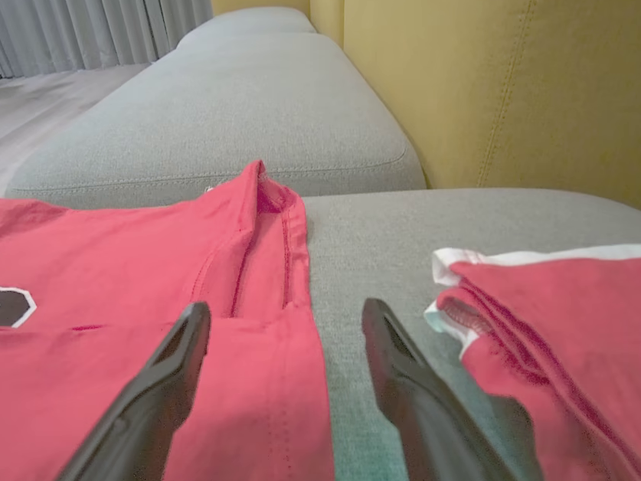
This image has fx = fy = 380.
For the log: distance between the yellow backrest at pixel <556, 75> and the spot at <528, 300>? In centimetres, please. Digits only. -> 33.1
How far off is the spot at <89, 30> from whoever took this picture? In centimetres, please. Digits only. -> 299.4
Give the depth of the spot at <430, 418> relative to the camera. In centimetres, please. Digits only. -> 7.1
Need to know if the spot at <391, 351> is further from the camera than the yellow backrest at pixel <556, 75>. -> no
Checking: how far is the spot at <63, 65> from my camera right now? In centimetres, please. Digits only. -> 308.6
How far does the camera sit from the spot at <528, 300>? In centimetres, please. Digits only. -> 13.2
